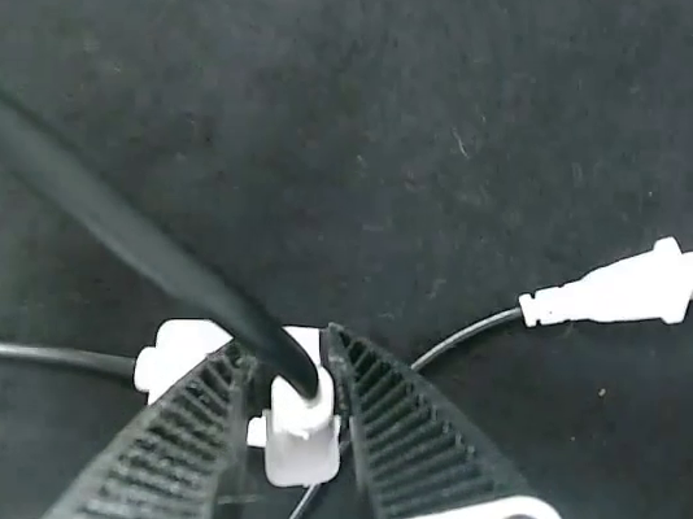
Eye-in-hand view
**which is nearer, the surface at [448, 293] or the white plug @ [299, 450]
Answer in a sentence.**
Of the surface at [448, 293] and the white plug @ [299, 450], the shallower in depth is the white plug @ [299, 450].

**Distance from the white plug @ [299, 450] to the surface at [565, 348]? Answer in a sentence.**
Between the surface at [565, 348] and the white plug @ [299, 450], the distance is 8.0 cm.

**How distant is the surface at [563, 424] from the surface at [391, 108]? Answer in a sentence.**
Measured point to point, the surface at [391, 108] and the surface at [563, 424] are 9.9 cm apart.

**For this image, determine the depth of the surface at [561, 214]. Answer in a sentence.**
From the lens, the surface at [561, 214] is about 16.2 cm away.

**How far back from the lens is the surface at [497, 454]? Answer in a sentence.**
The surface at [497, 454] is at a depth of 9.1 cm.

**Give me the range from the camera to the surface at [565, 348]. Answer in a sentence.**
From the lens, the surface at [565, 348] is about 15.7 cm away.

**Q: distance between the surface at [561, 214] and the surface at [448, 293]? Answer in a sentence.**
The surface at [561, 214] and the surface at [448, 293] sit about 3.8 cm from each other.

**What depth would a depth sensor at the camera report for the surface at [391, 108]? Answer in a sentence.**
The surface at [391, 108] has a depth from the camera of 17.3 cm.

